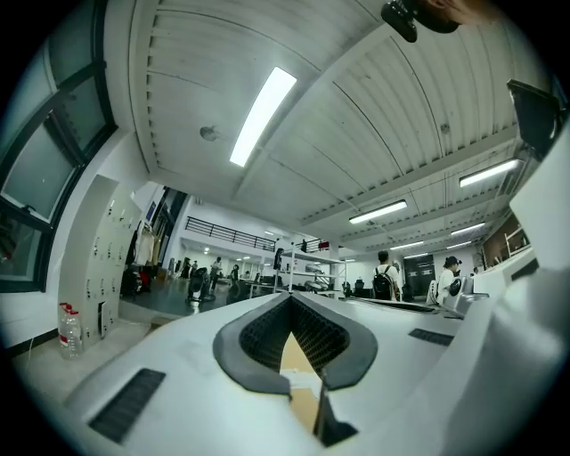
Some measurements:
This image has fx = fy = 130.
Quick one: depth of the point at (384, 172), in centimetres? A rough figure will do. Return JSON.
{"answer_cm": 177}
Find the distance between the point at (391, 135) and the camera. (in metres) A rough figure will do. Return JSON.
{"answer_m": 1.22}
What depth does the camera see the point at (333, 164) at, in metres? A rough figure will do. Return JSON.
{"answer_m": 1.82}
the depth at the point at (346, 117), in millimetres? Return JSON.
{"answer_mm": 1160}
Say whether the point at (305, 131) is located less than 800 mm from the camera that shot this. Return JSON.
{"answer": false}
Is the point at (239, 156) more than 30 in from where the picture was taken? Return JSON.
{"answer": true}
